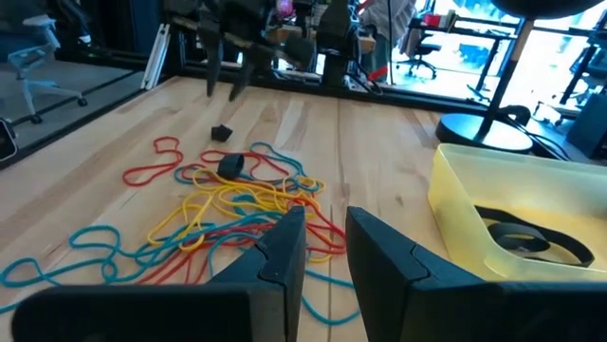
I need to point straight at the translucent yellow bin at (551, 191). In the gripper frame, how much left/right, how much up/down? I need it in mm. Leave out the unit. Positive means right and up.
299, -104
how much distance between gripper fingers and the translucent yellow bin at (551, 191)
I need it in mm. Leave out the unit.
404
